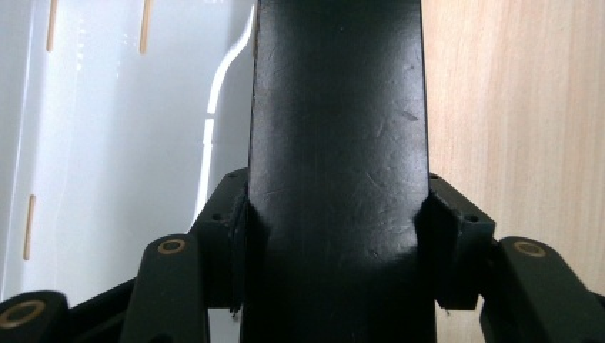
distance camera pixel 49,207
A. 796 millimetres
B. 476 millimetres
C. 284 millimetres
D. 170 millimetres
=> D. 170 millimetres
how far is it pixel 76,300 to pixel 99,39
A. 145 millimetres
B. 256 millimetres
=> A. 145 millimetres
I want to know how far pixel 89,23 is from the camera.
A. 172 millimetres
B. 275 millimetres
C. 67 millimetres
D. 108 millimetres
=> A. 172 millimetres
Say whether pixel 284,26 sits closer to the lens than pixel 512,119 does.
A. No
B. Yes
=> B. Yes
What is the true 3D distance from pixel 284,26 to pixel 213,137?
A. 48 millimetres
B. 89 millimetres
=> B. 89 millimetres
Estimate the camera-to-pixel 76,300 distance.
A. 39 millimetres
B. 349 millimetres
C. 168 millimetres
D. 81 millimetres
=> C. 168 millimetres
